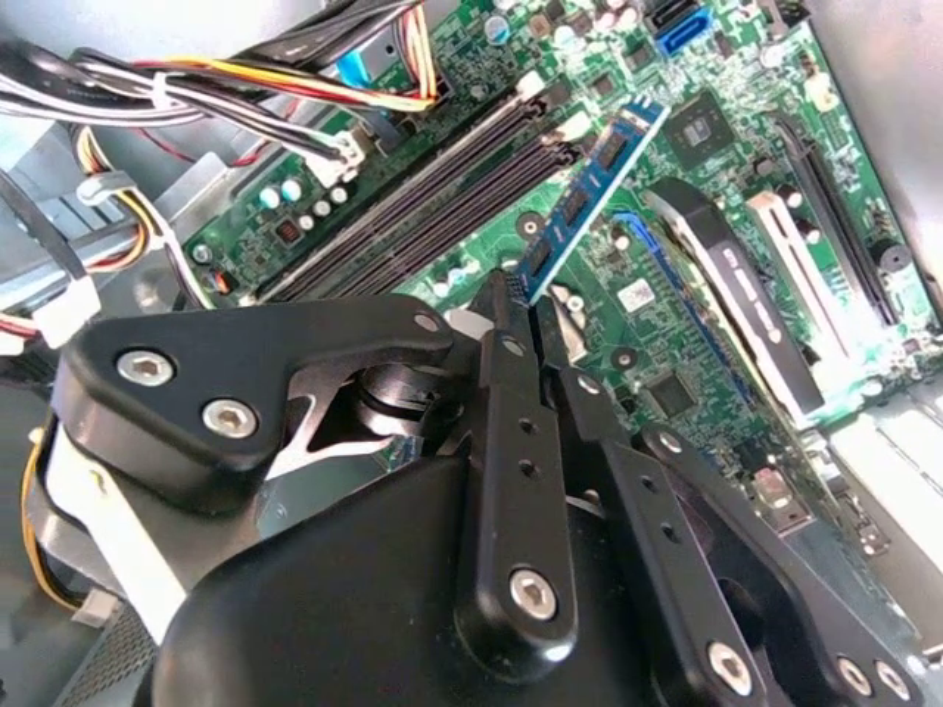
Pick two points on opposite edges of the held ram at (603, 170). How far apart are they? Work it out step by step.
True span ≈ 5.9 cm
Endpoints: (524, 288), (651, 100)
Span in pixels = sqrt((651 - 524)^2 + (288 - 100)^2) = 227 px
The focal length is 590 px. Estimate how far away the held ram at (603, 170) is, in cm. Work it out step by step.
Depth = focal length * true span / span in pixels = 590 * 5.9 / 227 = 15.3 cm
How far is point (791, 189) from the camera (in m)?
0.222
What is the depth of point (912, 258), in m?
0.243
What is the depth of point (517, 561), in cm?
6.9
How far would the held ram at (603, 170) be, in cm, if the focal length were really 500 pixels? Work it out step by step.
Depth = focal length * true span / span in pixels = 500 * 5.9 / 227 = 13.0 cm
